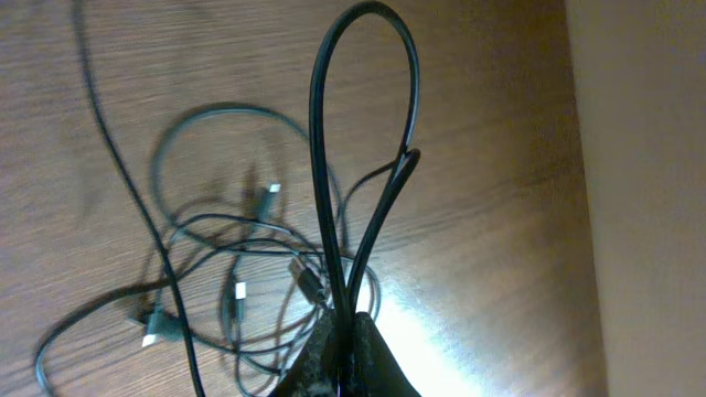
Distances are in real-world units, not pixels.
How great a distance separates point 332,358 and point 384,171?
262 mm

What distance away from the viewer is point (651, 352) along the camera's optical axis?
16.97 inches

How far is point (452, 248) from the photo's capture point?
361mm

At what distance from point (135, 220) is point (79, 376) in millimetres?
111

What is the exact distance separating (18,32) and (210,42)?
4.24 inches

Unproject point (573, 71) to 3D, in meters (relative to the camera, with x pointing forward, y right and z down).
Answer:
(0.414, 0.261, -0.147)

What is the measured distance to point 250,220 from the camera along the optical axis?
0.28 m

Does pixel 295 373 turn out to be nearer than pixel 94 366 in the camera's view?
Yes

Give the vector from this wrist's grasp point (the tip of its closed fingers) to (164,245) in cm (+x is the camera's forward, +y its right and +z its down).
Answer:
(15.9, -13.1, -0.1)

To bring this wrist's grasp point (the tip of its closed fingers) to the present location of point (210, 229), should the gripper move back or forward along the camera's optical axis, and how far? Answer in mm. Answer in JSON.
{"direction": "forward", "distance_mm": 170}

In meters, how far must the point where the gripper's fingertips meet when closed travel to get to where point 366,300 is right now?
0.24

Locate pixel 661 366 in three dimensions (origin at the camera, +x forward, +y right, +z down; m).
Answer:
(0.425, 0.373, 0.203)

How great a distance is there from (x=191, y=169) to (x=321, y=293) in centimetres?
14.2

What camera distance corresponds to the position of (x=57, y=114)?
22.3cm

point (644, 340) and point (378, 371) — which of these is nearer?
point (378, 371)

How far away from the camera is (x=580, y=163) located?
0.43m

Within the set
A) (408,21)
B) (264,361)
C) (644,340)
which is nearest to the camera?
(264,361)

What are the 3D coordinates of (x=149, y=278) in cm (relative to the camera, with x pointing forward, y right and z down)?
(25.1, -14.1, 5.7)

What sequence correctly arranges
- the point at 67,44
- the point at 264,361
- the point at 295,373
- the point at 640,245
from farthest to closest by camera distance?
1. the point at 640,245
2. the point at 264,361
3. the point at 67,44
4. the point at 295,373

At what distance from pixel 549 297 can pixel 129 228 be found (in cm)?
44.5

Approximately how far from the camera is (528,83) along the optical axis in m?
0.39

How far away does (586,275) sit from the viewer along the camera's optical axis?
0.45m

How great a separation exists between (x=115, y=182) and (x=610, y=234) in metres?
0.52

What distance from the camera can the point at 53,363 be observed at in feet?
0.76

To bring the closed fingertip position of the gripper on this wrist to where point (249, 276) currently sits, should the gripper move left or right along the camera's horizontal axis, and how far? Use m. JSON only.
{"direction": "left", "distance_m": 0.078}

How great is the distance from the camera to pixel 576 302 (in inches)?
17.73
